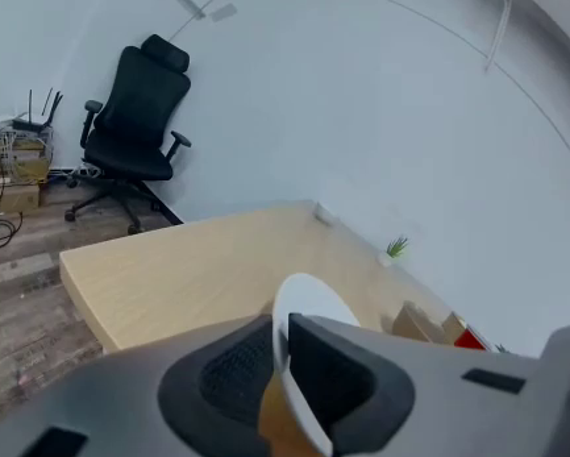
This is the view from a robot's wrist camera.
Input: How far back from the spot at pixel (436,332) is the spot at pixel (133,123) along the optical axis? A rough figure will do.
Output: 74 centimeters
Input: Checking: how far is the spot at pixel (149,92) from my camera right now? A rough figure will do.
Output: 98 centimeters
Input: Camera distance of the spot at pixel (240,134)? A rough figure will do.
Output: 113 centimeters
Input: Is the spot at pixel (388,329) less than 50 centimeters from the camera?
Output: yes
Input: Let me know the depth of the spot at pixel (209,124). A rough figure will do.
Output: 118 centimeters
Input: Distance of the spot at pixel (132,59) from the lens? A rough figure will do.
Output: 79 centimeters
